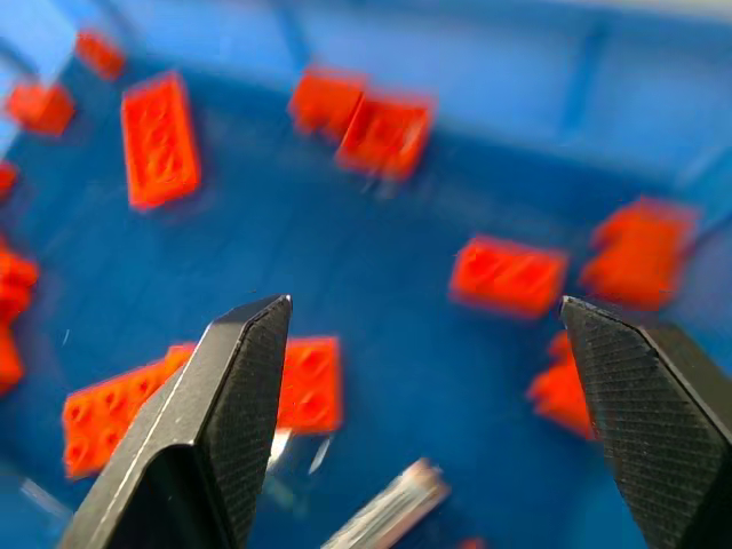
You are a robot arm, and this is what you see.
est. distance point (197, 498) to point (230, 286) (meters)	0.143
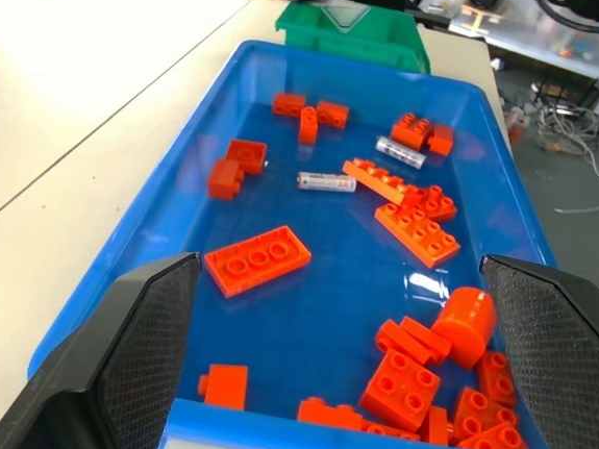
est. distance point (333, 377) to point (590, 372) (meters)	0.157
